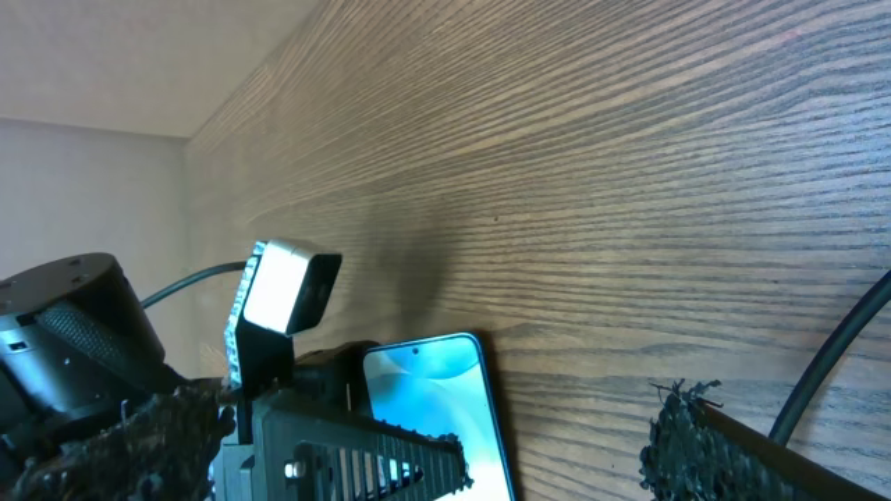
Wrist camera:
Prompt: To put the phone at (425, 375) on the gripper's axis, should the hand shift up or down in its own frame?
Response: The gripper should go down.

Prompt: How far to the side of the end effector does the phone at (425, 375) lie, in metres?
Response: 0.010 metres to the left.

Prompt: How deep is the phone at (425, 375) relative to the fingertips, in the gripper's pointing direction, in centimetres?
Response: Looks like 13.7 centimetres.

